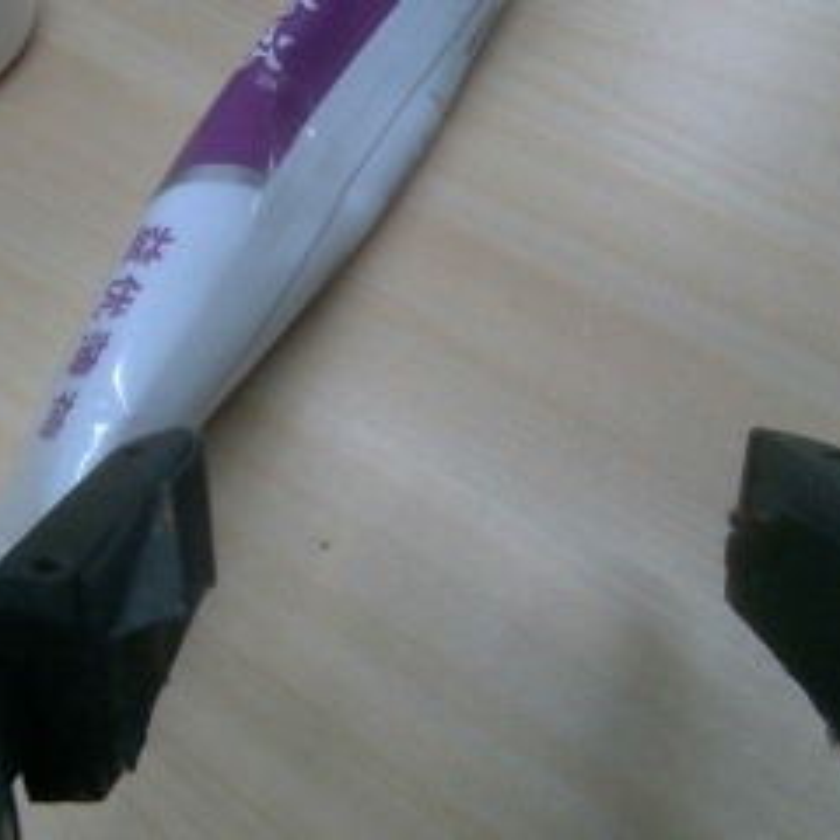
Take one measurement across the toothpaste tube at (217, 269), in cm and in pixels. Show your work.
Physical size ≈ 2.8 cm
Opposite edges: (145, 219), (289, 319)
Size in the image = √((289 - 145)² + (319 - 219)²) = 175 px
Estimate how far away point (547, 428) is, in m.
0.139
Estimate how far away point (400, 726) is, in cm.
11.8
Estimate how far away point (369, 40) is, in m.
0.149
